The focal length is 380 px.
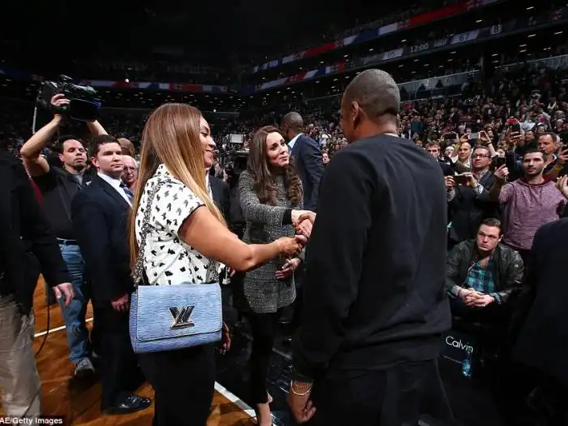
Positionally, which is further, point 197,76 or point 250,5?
point 197,76

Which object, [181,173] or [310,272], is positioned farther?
[181,173]

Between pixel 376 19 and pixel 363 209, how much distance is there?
81.9 ft

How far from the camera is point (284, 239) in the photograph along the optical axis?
138 centimetres

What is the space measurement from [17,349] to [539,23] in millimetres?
18163

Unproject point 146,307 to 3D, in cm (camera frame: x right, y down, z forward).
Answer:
(-42, 29, 119)

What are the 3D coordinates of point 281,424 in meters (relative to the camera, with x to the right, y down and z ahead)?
(-0.01, 1.18, 2.12)

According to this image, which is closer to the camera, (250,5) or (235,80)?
(250,5)

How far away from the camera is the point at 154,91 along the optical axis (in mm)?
30185

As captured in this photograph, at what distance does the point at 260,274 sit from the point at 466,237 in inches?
81.9

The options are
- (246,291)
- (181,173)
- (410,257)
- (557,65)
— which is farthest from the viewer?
(557,65)

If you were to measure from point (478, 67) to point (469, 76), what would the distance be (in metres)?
0.56

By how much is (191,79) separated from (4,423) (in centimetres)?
3176

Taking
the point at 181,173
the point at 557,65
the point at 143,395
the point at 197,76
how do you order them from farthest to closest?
1. the point at 197,76
2. the point at 557,65
3. the point at 143,395
4. the point at 181,173

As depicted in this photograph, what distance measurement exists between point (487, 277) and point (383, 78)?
2073 mm

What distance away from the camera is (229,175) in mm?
6060

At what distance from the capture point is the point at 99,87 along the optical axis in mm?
28277

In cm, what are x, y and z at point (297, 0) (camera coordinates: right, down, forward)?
(86, -1317, 2355)

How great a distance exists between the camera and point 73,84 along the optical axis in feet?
7.08

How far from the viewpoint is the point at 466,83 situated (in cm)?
1575

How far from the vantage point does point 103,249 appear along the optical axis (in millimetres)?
2033

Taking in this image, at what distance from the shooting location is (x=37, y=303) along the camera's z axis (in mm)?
4176

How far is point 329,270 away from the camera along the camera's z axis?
0.96 meters
